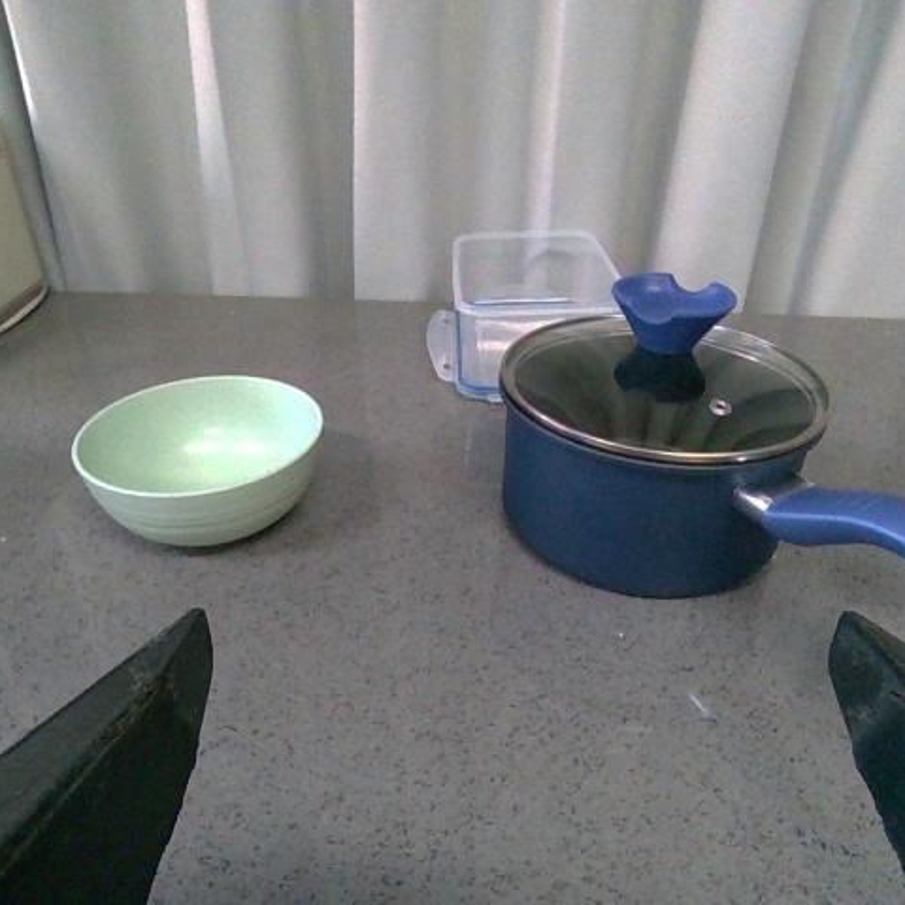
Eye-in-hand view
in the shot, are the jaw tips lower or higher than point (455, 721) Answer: Higher.
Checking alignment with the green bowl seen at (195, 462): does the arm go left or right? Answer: Left.
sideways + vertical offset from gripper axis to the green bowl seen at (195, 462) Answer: Left: 16.7 centimetres / down: 16.7 centimetres.
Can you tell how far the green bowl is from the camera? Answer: Approximately 47.1 centimetres.
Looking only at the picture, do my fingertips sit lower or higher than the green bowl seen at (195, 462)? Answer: Lower.
